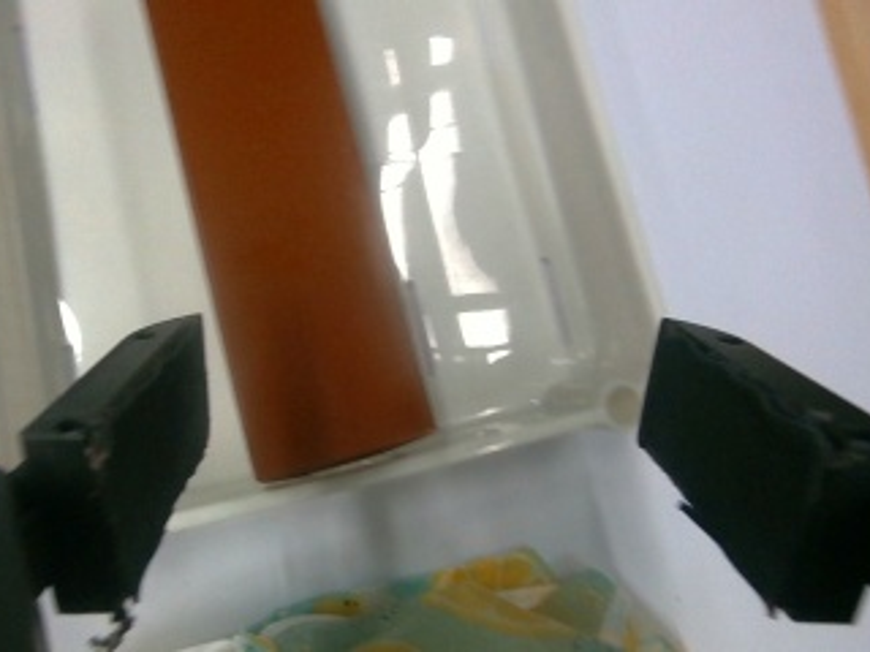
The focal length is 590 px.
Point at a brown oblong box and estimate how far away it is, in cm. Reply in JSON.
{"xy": [284, 199], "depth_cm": 15.7}
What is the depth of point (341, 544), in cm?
20.3
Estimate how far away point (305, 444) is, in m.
0.15
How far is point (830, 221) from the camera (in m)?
0.26
